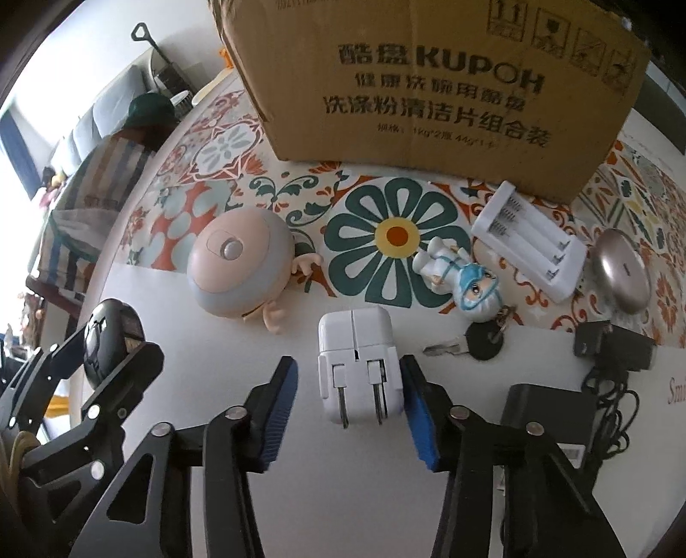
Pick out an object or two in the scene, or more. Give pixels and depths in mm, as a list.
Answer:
- key (467,347): 126 mm
- adapter (357,365): 91 mm
- white battery charger (529,244): 131 mm
- box (433,81): 93 mm
- small figurine (459,279): 118 mm

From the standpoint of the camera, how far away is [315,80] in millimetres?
111

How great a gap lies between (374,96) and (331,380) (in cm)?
14.1

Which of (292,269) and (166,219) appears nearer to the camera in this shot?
(292,269)

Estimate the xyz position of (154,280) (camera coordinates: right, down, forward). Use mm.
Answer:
(-159, -12, 177)

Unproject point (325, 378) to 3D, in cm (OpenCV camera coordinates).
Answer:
(-0.8, 3.0, 9.1)

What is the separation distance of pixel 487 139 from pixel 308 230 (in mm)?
125

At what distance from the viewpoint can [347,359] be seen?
92 mm

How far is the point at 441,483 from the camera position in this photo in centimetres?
10.5

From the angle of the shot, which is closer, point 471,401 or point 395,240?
point 471,401

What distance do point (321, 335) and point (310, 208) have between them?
0.104 m

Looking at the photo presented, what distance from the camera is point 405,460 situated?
0.114 m

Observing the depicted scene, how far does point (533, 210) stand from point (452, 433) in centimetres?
14.8

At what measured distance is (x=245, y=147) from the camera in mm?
212

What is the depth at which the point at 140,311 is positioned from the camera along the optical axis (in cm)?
17.1

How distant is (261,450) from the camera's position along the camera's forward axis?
0.065m

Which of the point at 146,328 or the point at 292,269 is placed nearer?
the point at 292,269

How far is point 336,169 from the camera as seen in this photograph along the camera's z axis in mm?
181
